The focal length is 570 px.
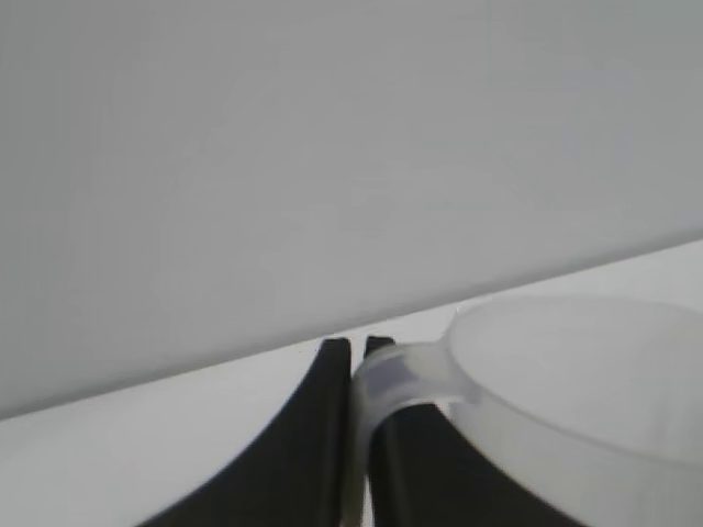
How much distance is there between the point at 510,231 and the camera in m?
0.42

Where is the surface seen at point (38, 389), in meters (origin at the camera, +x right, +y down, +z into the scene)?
(-0.209, 0.090, 0.372)

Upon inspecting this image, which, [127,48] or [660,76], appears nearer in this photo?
[127,48]

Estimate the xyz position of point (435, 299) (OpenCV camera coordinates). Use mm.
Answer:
(56, 37, 433)

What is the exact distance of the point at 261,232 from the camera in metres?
0.37

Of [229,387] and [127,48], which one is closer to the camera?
[127,48]

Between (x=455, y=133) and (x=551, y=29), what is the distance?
0.283ft

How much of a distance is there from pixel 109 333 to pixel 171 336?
38 millimetres

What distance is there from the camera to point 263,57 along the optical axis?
318mm

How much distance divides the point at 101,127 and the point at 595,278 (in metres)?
0.37

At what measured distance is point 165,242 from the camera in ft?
1.15

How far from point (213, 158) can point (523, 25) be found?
0.678 feet

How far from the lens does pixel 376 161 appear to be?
36.8 centimetres

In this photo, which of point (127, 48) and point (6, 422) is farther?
point (6, 422)

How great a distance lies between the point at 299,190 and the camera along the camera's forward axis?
36.2 cm

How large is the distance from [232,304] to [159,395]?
0.245 ft

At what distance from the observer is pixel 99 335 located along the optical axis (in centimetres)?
36.6

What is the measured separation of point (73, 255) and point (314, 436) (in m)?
0.31

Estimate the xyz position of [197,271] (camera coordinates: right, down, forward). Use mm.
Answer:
(-105, 14, 366)

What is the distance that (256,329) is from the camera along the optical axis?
398mm

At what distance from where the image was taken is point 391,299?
1.380ft
